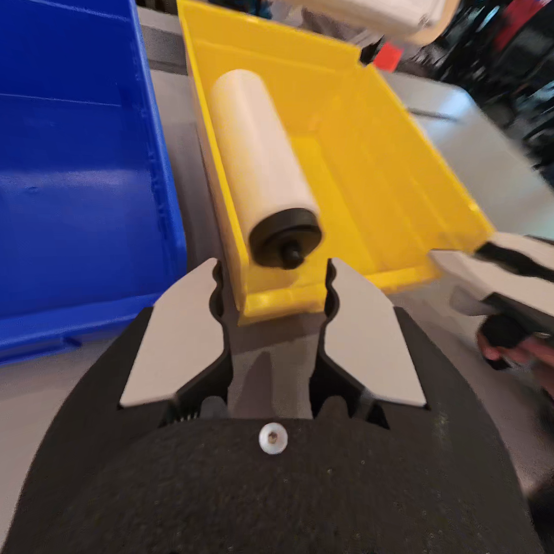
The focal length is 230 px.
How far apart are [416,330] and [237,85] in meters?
0.260

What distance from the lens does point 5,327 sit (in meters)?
0.118

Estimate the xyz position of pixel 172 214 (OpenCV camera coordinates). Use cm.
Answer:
(-5.2, -3.1, 11.5)

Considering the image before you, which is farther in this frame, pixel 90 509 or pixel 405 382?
pixel 405 382

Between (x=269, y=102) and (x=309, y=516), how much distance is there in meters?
0.283

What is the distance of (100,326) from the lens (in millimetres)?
132

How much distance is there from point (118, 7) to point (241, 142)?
17.4 centimetres

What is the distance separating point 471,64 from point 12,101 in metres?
3.681

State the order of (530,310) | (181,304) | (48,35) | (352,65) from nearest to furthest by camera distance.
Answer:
(181,304)
(530,310)
(48,35)
(352,65)

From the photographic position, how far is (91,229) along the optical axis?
20.1 centimetres

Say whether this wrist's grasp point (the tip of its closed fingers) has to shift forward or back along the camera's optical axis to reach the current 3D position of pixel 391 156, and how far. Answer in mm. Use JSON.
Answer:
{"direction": "forward", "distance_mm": 113}

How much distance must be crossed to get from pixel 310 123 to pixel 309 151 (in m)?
0.041

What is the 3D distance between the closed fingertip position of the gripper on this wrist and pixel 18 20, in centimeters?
30.9

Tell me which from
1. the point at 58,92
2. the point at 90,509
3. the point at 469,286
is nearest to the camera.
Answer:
the point at 90,509

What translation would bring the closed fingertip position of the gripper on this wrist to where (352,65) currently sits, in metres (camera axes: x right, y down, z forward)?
(0.096, -0.256, 0.149)

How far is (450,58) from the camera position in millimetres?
2529

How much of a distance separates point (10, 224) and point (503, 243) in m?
0.402

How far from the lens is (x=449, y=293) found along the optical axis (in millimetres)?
292

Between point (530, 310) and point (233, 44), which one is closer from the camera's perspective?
point (530, 310)

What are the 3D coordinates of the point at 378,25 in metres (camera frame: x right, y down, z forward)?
(0.135, -0.336, 0.310)

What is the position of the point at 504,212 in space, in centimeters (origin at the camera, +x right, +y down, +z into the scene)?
(41.6, -11.8, 42.4)

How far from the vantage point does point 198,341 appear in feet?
0.249

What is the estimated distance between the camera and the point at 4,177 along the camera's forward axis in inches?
7.85

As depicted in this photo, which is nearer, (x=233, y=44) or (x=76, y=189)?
(x=76, y=189)

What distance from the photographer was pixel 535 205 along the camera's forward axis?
1.552ft

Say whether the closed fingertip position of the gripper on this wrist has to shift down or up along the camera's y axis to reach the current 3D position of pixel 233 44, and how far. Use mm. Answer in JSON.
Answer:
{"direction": "up", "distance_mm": 237}

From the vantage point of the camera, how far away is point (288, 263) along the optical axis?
0.593ft
